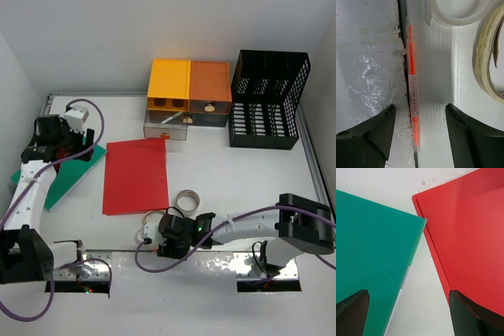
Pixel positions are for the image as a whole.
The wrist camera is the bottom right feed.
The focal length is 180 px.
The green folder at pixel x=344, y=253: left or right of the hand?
Left.
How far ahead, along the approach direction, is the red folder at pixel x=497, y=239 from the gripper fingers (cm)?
15.7cm.
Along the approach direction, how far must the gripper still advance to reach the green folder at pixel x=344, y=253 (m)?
0.151m.
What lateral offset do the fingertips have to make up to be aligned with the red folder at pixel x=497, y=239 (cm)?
Right: 14.6cm.
